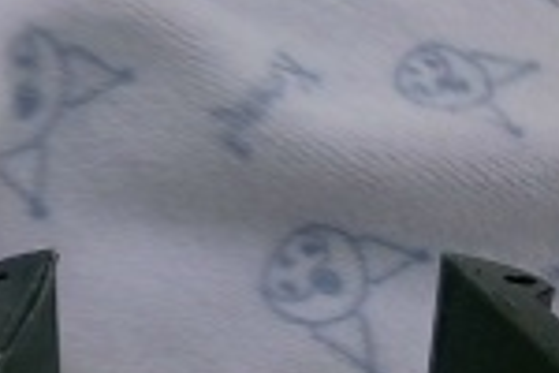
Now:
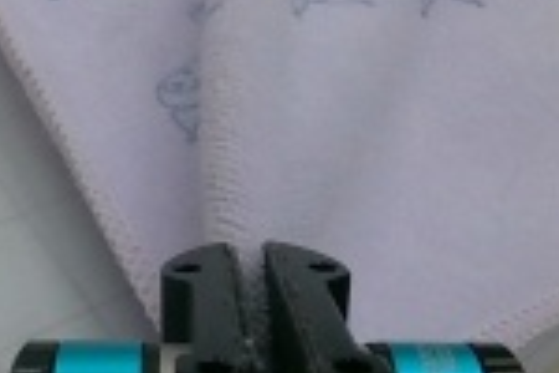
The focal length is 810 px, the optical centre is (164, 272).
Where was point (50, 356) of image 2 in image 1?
on the gripper
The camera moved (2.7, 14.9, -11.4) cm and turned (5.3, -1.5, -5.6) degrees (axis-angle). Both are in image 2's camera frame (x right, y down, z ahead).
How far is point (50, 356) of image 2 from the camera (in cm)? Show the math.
Same point in image 1: it moves with the camera, so can't triangulate
Depth ≈ 8.7 cm
